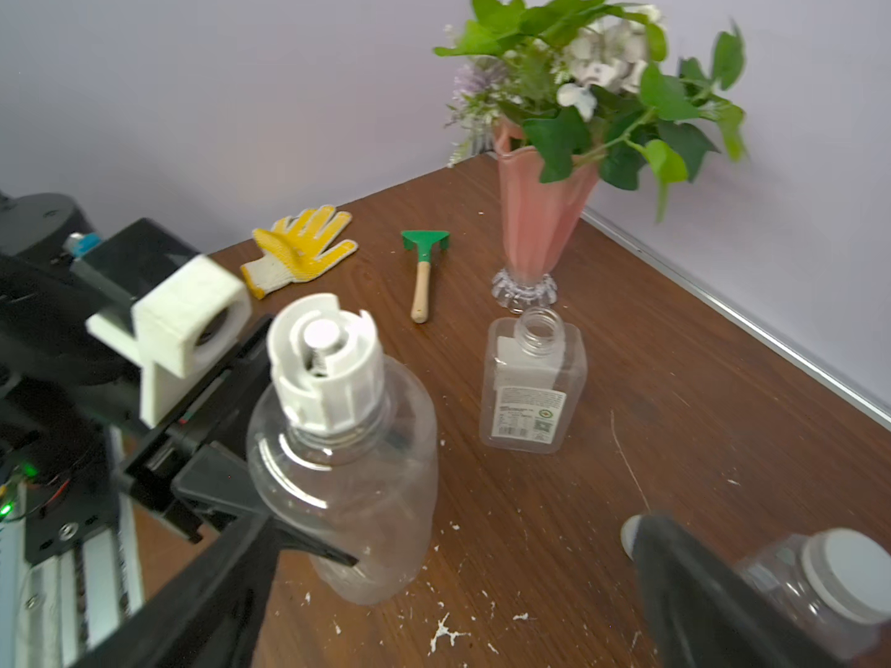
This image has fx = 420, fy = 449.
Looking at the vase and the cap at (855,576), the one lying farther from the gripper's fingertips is the vase.
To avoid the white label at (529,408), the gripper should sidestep left.
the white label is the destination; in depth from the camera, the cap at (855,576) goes farther
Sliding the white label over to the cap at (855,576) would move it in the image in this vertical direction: down.
